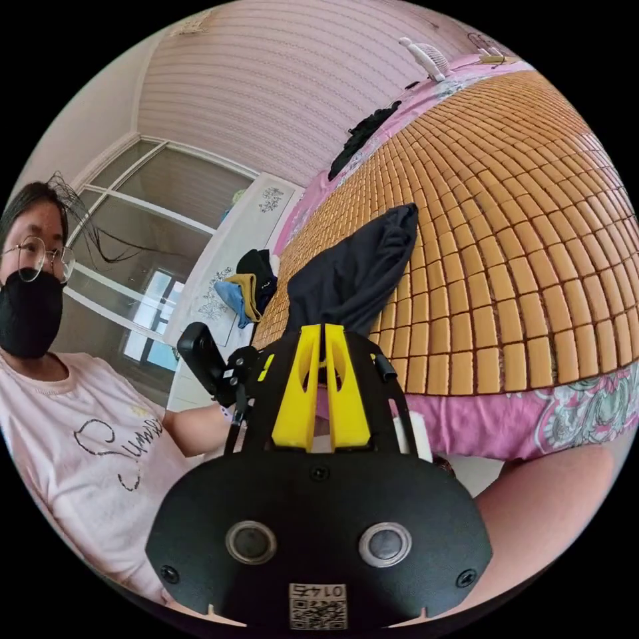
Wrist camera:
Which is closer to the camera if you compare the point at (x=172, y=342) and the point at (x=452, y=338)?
Looks like the point at (x=452, y=338).
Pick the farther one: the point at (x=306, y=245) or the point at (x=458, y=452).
The point at (x=306, y=245) is deeper.
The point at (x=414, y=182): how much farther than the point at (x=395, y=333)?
by 7.0cm
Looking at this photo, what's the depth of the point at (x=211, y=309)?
Roughly 118.6cm.
